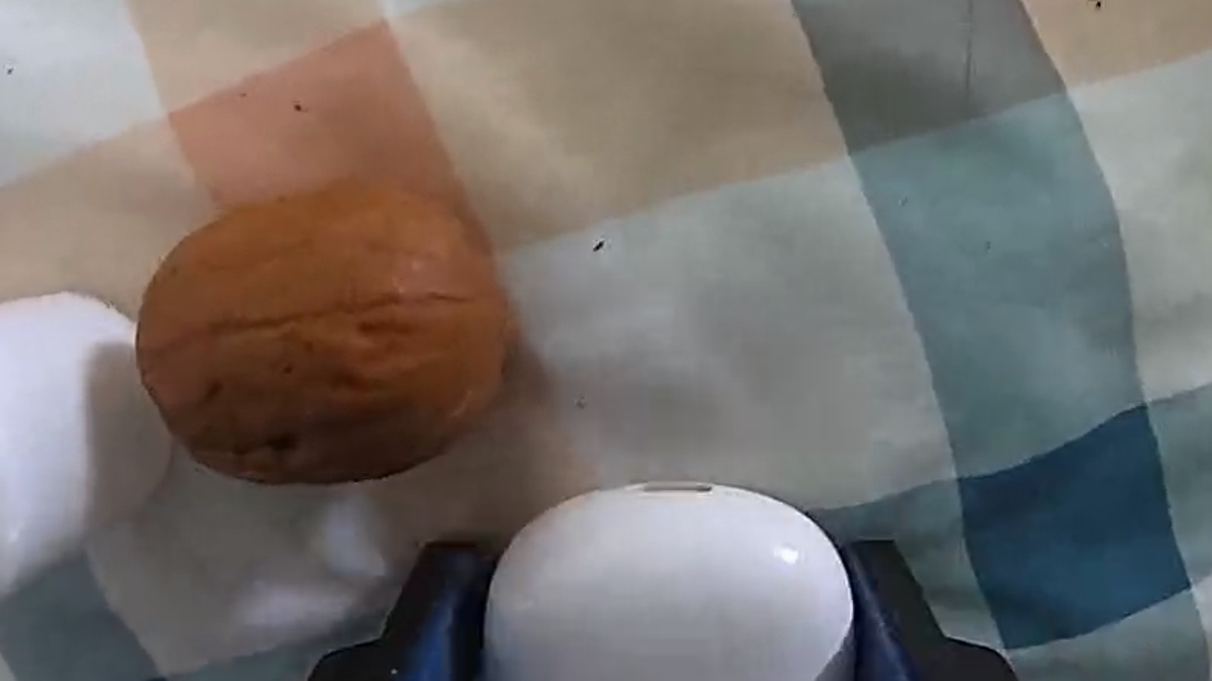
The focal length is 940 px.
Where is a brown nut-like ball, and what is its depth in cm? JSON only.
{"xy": [321, 338], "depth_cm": 8.6}
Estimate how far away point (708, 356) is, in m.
0.11
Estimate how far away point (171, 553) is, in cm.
11.1
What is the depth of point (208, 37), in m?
0.10
